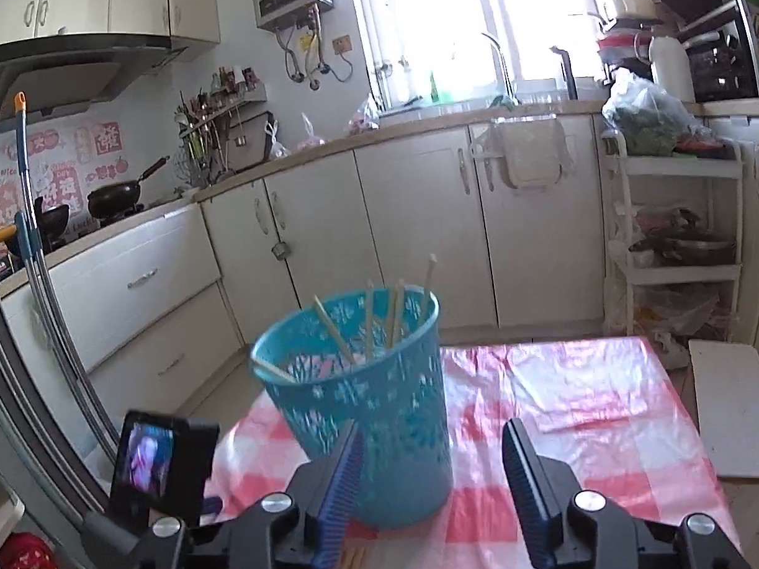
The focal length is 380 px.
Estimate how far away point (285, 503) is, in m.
0.076
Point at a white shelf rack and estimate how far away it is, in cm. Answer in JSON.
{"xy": [625, 165], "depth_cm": 73.9}
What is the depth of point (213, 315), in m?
1.391
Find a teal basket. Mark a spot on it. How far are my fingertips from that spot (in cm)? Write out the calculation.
Where the fingertips would meet: pixel (436, 442), depth ≈ 12.9 cm
Teal basket: pixel (394, 396), depth ≈ 21.7 cm
Forward = object depth − fingertip depth = 21.7 − 12.9 = 8.8 cm
Right of the fingertips ≈ -2.4 cm
Down from the fingertips ≈ -0.3 cm
Straight-line distance = √(forward² + right² + down²) = √(8.8² + (-2.4)² + (-0.3)²) = 9.1 cm
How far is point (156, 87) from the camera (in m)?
1.332
